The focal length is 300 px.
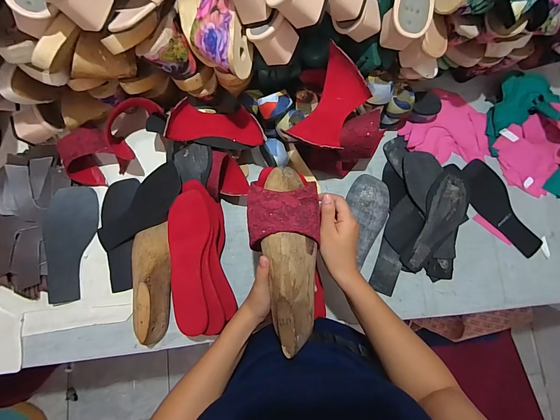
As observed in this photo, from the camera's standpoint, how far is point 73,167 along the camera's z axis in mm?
577

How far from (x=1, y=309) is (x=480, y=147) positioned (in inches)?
37.90

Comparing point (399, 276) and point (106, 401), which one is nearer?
point (399, 276)

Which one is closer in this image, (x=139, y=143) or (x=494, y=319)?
(x=139, y=143)

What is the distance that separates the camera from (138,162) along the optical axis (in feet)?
1.962

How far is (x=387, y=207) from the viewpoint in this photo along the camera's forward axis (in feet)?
1.921

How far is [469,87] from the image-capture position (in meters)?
0.633

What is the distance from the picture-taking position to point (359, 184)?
1.950 ft

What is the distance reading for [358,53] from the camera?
515mm

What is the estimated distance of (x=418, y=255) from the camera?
561mm

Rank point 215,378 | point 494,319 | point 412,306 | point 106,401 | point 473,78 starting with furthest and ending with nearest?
point 106,401
point 494,319
point 473,78
point 412,306
point 215,378

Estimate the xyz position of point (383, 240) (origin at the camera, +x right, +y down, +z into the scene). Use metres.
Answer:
(0.198, 0.058, 0.579)

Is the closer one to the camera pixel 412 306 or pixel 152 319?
pixel 152 319

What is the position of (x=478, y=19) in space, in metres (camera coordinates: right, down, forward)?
(0.311, -0.300, 0.478)

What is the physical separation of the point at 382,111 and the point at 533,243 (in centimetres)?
38.2

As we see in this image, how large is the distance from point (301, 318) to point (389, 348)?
0.391 ft

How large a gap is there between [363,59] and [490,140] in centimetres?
31.8

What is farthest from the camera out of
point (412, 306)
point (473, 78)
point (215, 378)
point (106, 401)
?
point (106, 401)

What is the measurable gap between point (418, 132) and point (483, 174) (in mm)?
154

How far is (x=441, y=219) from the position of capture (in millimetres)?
571

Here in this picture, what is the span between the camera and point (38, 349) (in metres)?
0.545

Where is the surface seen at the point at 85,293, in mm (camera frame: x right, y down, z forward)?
(-357, 154, 559)

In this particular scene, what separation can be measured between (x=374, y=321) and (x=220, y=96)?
51.2 cm
